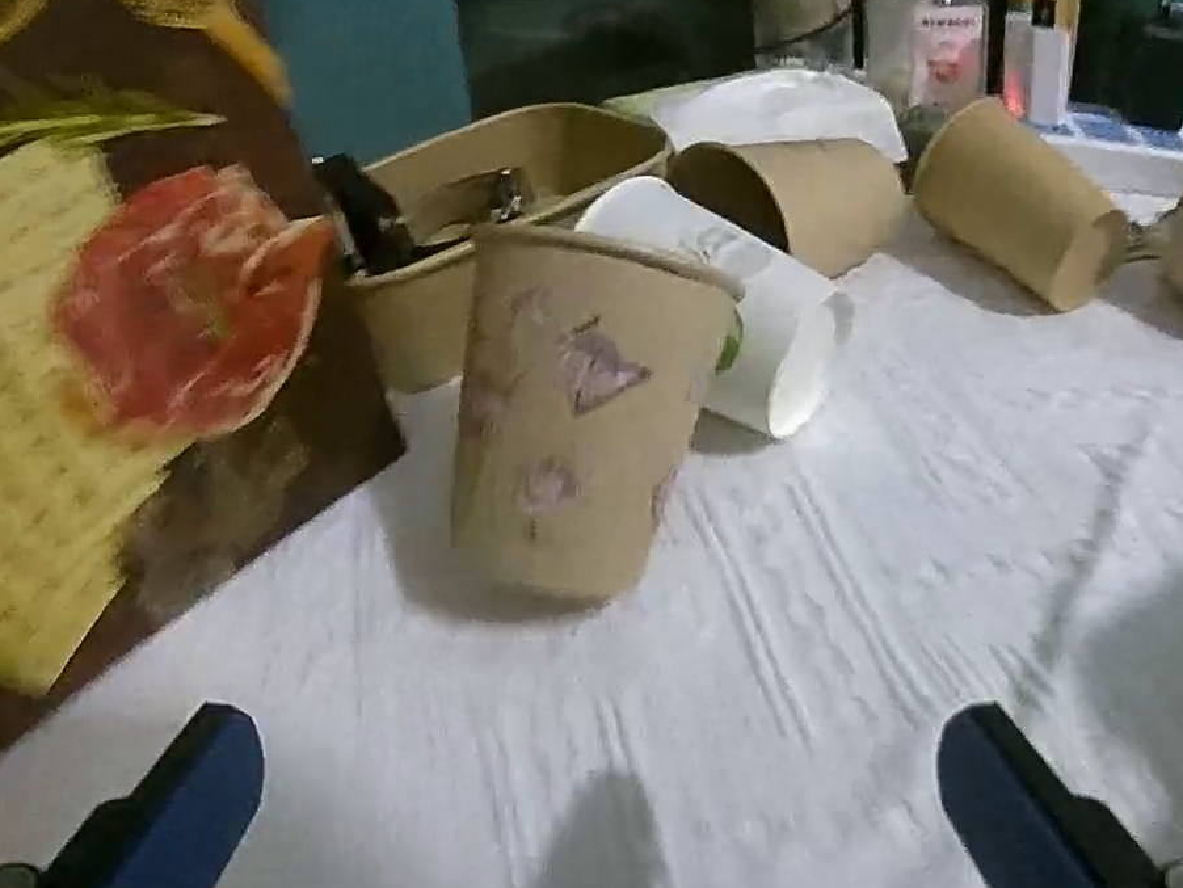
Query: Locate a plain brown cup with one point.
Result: (790, 198)
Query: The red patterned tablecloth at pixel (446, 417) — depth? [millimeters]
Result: The camera can't see the red patterned tablecloth from here.
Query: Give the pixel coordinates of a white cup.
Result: (758, 331)
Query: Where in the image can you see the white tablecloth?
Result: (737, 699)
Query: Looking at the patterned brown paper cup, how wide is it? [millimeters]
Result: Probably around 59 mm.
